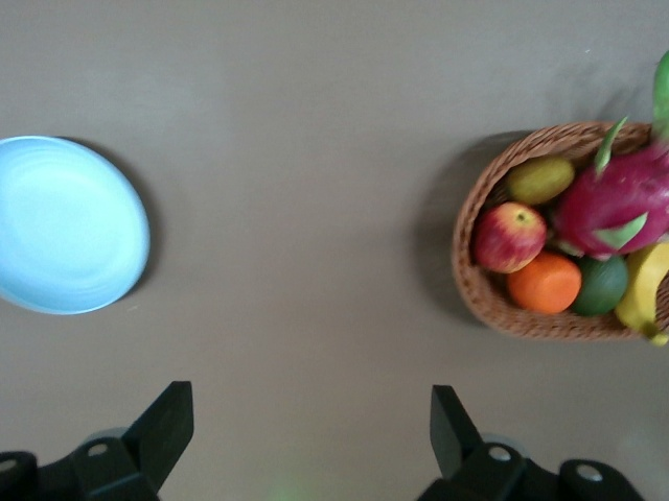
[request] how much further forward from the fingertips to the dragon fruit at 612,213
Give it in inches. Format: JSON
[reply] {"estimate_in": 9.2}
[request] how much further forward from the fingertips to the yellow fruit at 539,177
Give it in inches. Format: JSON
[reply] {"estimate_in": 10.2}
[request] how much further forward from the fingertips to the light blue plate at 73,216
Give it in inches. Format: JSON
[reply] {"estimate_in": 11.5}
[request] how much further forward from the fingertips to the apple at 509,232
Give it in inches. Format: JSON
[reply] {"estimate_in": 10.1}
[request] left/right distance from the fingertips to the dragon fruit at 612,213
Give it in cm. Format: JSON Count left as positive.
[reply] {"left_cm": -27.6}
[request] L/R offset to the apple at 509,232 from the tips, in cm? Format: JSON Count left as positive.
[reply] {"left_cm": -18.6}
